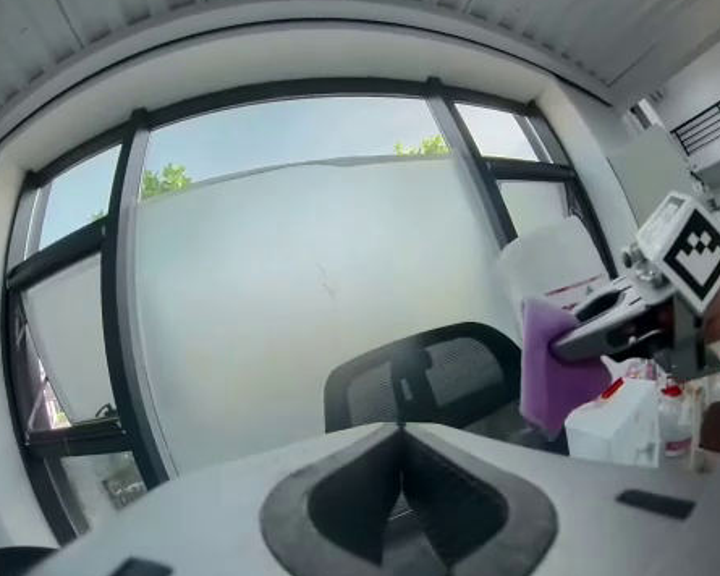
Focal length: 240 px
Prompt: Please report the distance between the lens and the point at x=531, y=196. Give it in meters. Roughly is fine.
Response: 1.20 meters

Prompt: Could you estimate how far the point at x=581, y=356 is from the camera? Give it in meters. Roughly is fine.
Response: 0.17 meters

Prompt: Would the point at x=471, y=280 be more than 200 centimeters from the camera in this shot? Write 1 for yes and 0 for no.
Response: 0

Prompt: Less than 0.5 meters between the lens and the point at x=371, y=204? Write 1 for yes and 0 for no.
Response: 0

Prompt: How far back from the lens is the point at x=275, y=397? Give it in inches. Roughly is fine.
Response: 33 inches

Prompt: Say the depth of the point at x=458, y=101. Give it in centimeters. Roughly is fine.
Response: 129 centimeters

